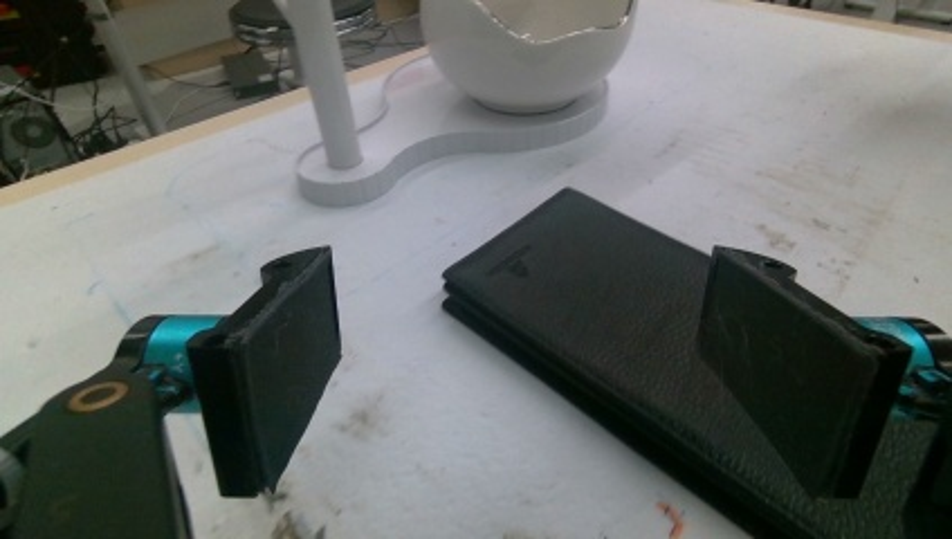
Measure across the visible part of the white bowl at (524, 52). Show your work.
Real size ≈ 11.5 cm
Opposite edges: (432, 57), (618, 57)
Size in the image = 618 - 432 = 186 px
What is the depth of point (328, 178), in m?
0.274
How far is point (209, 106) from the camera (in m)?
1.900
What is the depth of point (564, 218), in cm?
23.4
